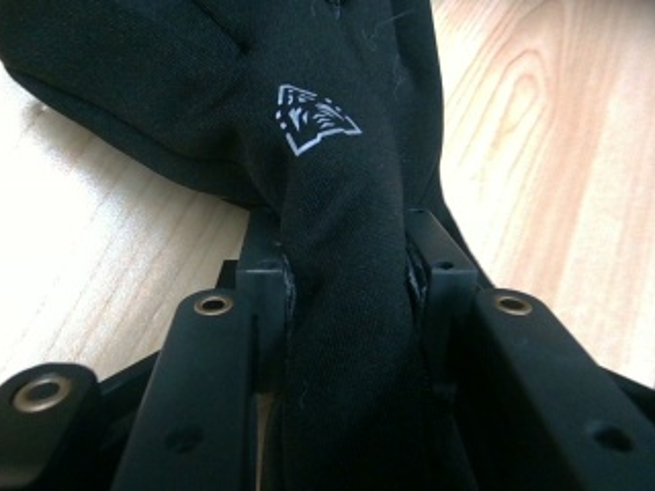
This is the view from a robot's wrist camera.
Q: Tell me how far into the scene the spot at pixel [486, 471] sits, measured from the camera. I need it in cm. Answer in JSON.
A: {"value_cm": 7.1}
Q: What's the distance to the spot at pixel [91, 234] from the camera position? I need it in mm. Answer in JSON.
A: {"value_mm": 106}
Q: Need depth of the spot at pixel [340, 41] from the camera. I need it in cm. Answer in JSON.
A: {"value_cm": 9.7}
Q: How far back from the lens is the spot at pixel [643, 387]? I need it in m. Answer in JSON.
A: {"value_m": 0.069}
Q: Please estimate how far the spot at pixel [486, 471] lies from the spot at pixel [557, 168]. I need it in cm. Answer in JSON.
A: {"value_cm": 12.7}
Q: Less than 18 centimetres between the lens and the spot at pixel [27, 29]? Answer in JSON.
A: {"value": true}
